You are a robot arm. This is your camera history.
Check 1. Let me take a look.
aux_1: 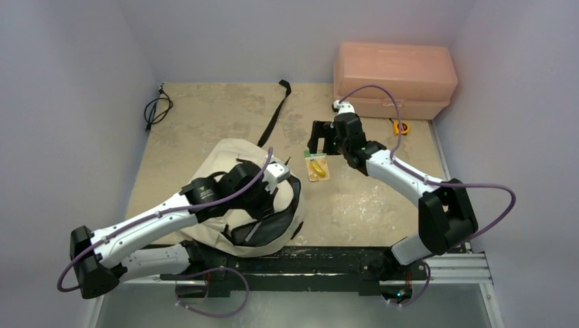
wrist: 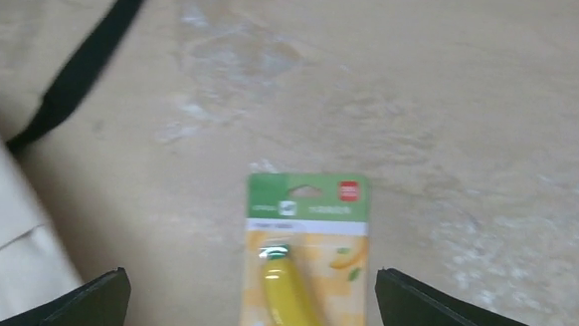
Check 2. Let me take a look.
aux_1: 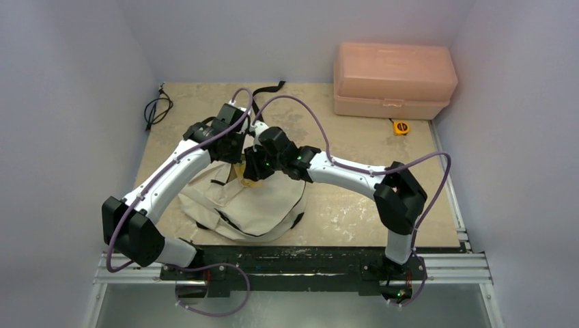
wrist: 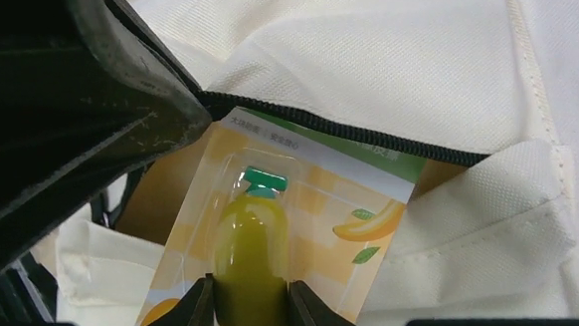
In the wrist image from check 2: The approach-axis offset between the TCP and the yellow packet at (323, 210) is 20 millimeters.
